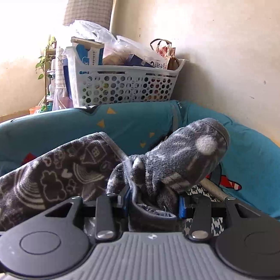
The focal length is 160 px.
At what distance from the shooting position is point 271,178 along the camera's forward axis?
0.26 metres

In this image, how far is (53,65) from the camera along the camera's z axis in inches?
47.49

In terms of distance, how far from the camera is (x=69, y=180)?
16.6 cm

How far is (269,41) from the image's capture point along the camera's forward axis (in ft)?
0.90

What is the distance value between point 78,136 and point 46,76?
1359 millimetres

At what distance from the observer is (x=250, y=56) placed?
0.34 metres

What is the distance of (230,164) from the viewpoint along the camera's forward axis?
35.7cm

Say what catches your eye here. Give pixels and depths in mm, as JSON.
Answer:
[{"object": "garment", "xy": [183, 155], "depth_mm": 102}, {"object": "white perforated laundry basket", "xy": [120, 86], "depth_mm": 454}]

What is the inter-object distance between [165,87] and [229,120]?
9.62 inches

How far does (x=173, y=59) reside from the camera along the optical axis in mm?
504

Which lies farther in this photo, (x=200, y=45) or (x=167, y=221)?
(x=200, y=45)

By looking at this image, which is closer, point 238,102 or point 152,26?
point 238,102

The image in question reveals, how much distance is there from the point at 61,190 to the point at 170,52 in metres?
0.55

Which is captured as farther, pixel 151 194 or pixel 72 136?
pixel 72 136

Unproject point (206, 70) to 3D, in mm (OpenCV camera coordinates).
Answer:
(222, -242, 478)

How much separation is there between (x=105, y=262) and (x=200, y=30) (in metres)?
0.66

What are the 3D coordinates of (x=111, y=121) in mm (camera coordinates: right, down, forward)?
(-71, -46, 396)

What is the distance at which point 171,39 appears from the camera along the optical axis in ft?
1.92
